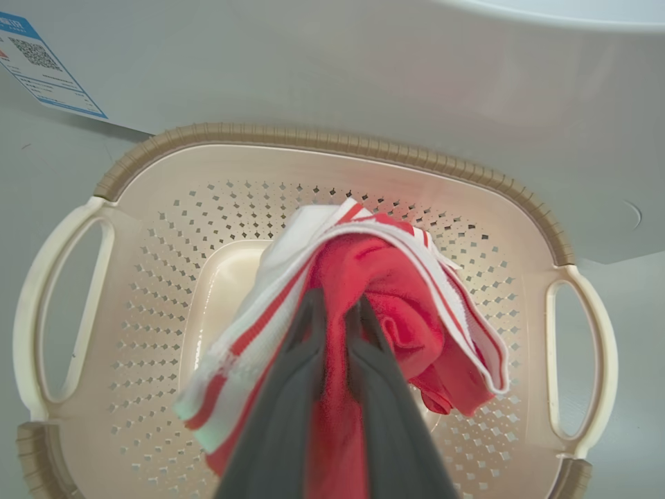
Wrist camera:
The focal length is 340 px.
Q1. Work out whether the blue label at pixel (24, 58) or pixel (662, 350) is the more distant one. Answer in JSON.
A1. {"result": "pixel (662, 350)"}

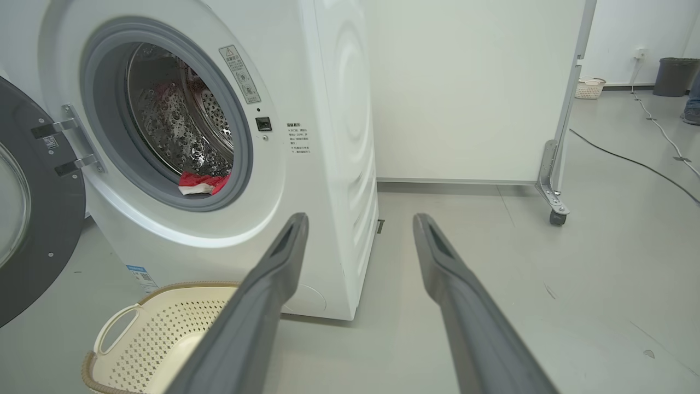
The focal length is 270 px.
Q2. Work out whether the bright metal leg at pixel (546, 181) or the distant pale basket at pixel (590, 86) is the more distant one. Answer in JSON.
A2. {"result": "distant pale basket"}

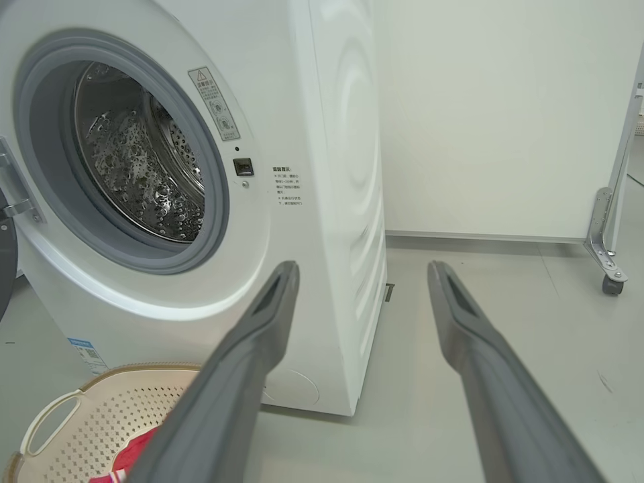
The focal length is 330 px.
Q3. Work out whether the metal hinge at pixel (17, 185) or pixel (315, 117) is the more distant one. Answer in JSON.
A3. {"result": "metal hinge at pixel (17, 185)"}

